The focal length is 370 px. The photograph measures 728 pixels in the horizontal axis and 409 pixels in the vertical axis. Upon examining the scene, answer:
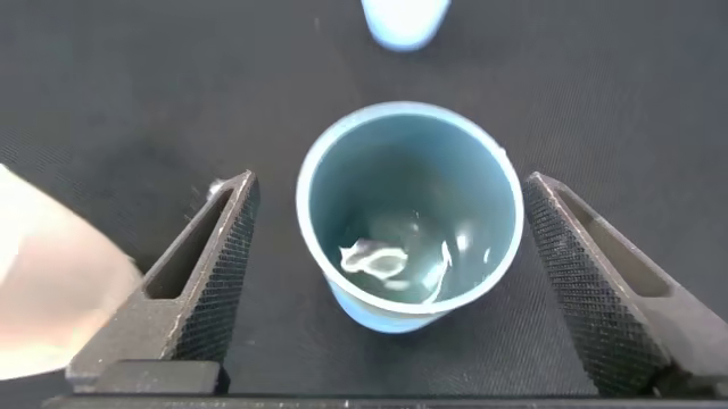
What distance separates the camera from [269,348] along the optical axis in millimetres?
189

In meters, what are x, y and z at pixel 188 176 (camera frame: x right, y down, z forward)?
(-0.103, -0.016, 0.225)

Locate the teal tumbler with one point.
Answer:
(341,170)

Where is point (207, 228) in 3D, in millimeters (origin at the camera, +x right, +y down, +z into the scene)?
(-40, 7, 97)

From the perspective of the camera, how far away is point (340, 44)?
10.69 inches

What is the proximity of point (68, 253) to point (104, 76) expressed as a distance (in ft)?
0.593

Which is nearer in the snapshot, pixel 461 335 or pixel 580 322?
pixel 580 322

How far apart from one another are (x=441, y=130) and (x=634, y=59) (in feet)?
0.763

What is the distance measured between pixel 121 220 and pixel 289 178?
105 mm

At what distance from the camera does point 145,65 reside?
0.868ft

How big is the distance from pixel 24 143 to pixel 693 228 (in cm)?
42.0

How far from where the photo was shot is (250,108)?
0.245 m

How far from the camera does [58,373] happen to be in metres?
0.190

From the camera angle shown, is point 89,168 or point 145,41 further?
point 145,41

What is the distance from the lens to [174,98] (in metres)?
0.250

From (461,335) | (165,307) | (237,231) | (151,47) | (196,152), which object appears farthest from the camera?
(151,47)

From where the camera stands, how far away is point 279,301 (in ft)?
0.652

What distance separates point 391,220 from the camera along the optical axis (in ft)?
0.561
